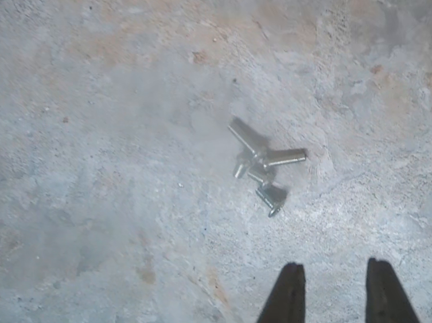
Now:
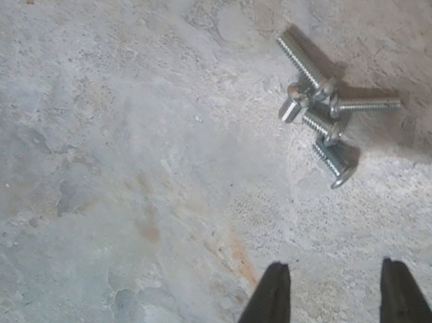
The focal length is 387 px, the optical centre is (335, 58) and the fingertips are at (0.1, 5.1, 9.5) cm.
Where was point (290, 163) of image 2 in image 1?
[243, 206]
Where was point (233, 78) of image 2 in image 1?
[203, 154]
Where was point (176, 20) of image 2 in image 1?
[165, 122]
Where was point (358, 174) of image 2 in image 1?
[286, 207]
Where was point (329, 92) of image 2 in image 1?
[261, 155]
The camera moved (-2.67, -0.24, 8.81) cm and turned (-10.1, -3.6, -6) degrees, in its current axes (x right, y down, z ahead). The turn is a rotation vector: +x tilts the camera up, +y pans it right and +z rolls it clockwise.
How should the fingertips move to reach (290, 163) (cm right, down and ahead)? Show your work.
Same point in image 1: (243, 206)
Lens distortion: small, but non-square pixels can throw off triangulation
Depth by eye ≈ 14.0 cm
Right of the camera ≈ -1.6 cm
Down from the camera ≈ 3.6 cm
Offset = (right, down, depth) − fingertips = (-1.6, 3.6, 14.0) − (0.1, 5.1, 9.5) = (-1.7, -1.5, 4.5) cm
Between the fingers? no
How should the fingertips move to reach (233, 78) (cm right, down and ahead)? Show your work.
Same point in image 1: (203, 154)
Lens distortion: small
Corrected for the turn = (203, 154) rotated by (10.1, 3.6, 6) degrees = (227, 71)
Parallax in y = 71 − 78 = -7 px, too small to triangulate
Depth by eye ≈ 13.6 cm
Right of the camera = (x − centre x) × depth ÷ focal length = (233 − 335) × 13.6 ÷ 387 = -3.6 cm
Down from the camera = (y − centre y) × depth ÷ focal length = (78 − 58) × 13.6 ÷ 387 = 0.7 cm
Offset = (right, down, depth) − fingertips = (-3.6, 0.7, 13.6) − (0.1, 5.1, 9.5) = (-3.7, -4.4, 4.1) cm
Between the fingers? no
